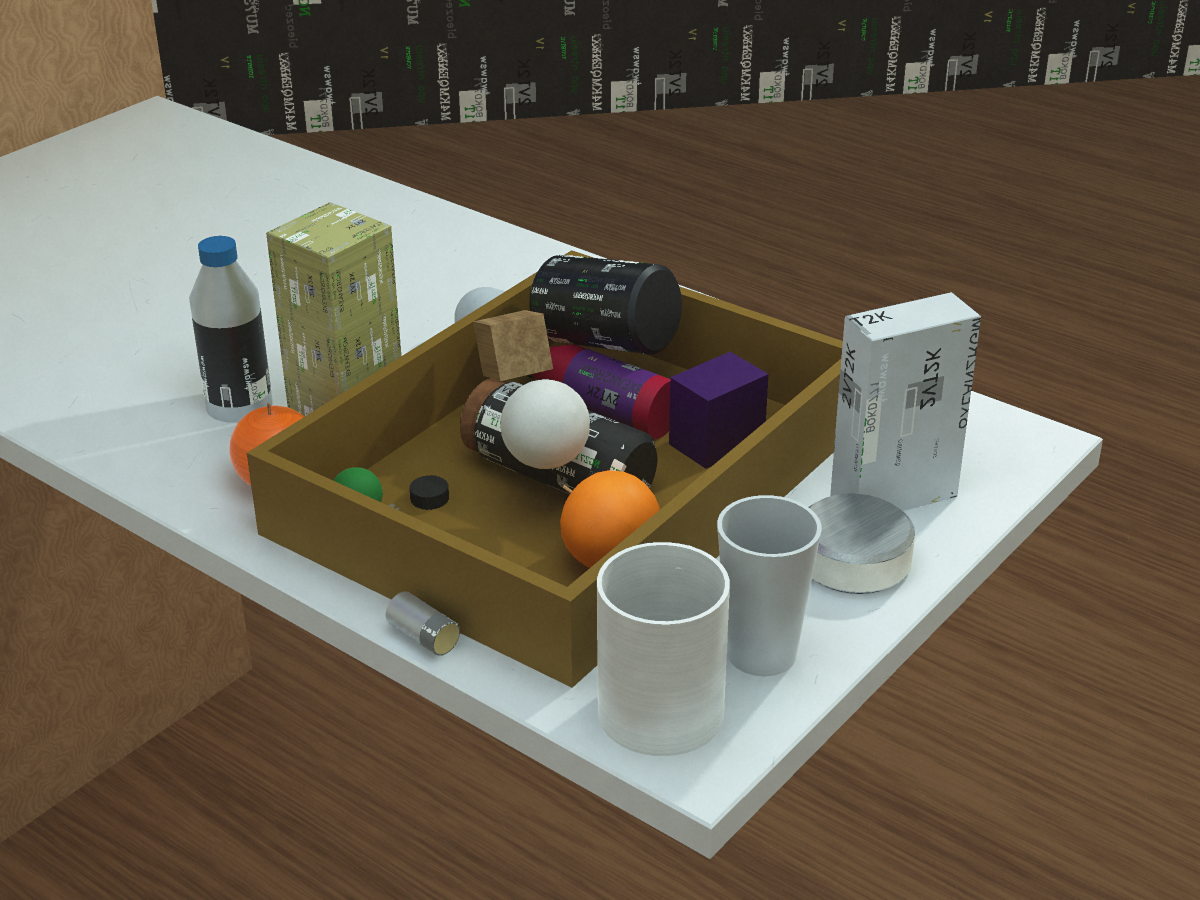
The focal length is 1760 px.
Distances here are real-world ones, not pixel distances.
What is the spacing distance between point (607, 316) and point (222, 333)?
312mm

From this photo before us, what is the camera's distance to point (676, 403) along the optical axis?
1.41 meters

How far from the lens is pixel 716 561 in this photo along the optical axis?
1.13 meters

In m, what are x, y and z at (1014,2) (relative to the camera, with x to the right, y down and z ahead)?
(1.004, -1.083, 4.262)

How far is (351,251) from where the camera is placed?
1337mm

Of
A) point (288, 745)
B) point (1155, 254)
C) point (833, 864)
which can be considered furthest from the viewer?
point (1155, 254)

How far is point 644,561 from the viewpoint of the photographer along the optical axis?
1152mm

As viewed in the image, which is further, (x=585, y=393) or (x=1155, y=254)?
(x=1155, y=254)

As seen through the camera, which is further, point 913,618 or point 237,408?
point 237,408

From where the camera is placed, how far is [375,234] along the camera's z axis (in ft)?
4.44

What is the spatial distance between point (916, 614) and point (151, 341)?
0.74 metres

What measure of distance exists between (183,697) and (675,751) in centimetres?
148.1

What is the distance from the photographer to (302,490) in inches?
50.42

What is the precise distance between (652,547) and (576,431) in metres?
0.17

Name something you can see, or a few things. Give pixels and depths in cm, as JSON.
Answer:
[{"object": "ball", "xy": [545, 424], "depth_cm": 127.9}, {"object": "block", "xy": [716, 407], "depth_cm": 138.3}]

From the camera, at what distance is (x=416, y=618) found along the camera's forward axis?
4.006ft

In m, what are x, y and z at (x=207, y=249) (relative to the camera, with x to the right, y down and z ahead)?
(-0.313, -0.160, 1.406)

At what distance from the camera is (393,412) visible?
4.642ft
